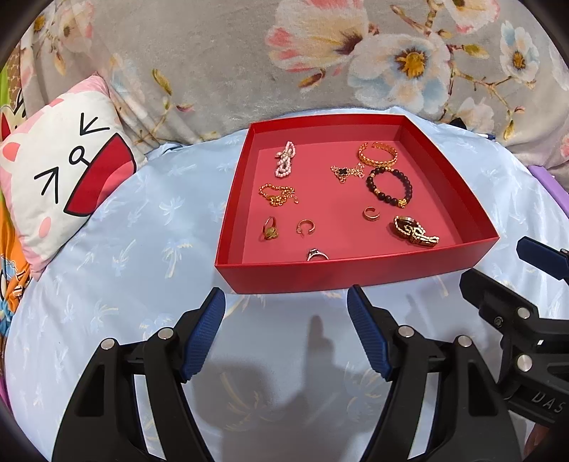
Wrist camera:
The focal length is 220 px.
Q1. From where this photo was taken, how far away is point (462, 289) (inches)? Digits only.
A1. 3.5

Q2. What's the range from the camera to point (393, 158) (inches)? Digits only.
A2. 10.8

Q3. How far away from the viewer does point (415, 218) sit (inches)? Digits only.
A3. 8.1

Q4. Point (167, 319) — depth (inches)? Digits only.
A4. 6.4

